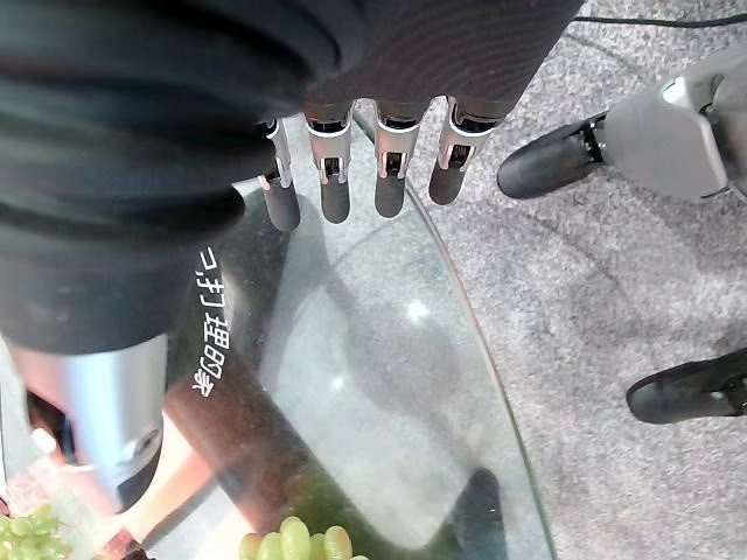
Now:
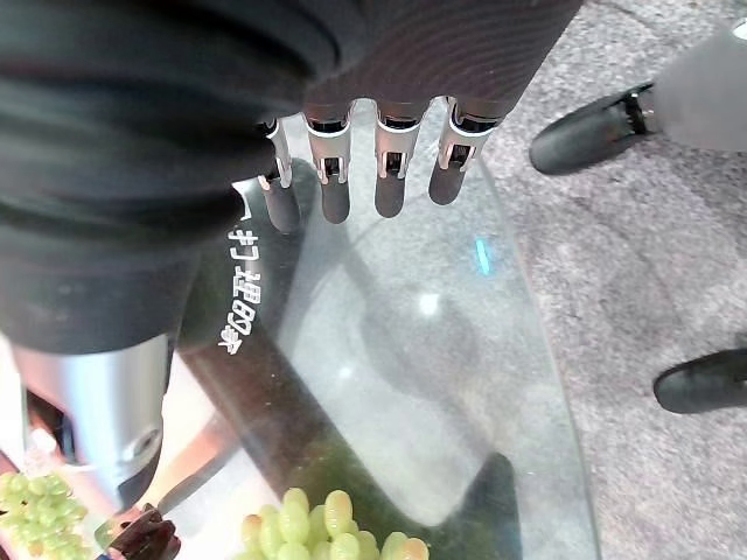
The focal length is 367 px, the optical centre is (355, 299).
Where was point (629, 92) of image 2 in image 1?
[588, 122]
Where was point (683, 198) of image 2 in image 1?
[644, 219]
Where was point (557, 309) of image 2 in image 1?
[531, 326]
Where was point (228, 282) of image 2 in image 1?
[199, 327]
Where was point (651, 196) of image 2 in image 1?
[614, 218]
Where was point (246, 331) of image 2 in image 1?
[218, 375]
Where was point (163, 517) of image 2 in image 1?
[147, 554]
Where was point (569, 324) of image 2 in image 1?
[543, 340]
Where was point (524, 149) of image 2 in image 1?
[492, 175]
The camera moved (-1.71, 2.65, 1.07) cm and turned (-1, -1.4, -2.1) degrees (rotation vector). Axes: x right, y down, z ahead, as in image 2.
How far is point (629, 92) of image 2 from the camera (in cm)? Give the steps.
Match in image 1: (588, 122)
Lens distortion: small
With the camera's turn undone = (588, 122) rotated by (1, 1.4, 2.1) degrees = (610, 120)
Parallax in y = 120 - 92 = 28 px
Pixels from centre = 120 - 299 = -179 px
Depth = (focal length · move down - pixels from centre · move ahead) / parallax = (367 · 2.65 - (-179) · 1.07) / 28 = (972.55 - (-191.53)) / 28 = 1164.08 / 28 = 41.6 cm
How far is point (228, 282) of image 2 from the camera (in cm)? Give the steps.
Match in image 1: (199, 327)
Lens distortion: small
With the camera's turn undone = (199, 327) rotated by (1, 1.4, 2.1) degrees = (209, 315)
Parallax in y = 315 - 282 = 33 px
Pixels from centre = 315 - 299 = 16 px
Depth = (focal length · move down - pixels from centre · move ahead) / parallax = (367 · 2.65 - 16 · 1.07) / 33 = (972.55 - 17.12) / 33 = 955.43 / 33 = 29.0 cm
